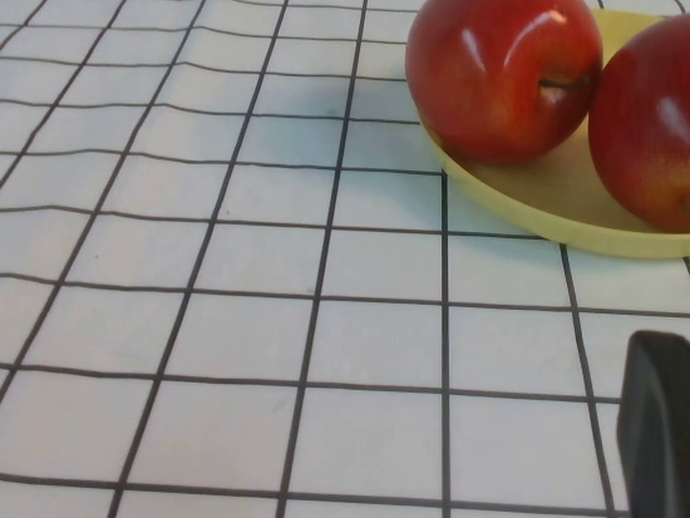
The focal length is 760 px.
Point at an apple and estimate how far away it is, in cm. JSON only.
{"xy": [503, 59], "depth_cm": 29.3}
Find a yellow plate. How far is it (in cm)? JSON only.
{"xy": [553, 197], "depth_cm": 33.4}
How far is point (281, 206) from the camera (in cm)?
33.2
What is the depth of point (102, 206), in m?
0.331
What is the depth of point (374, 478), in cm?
23.5
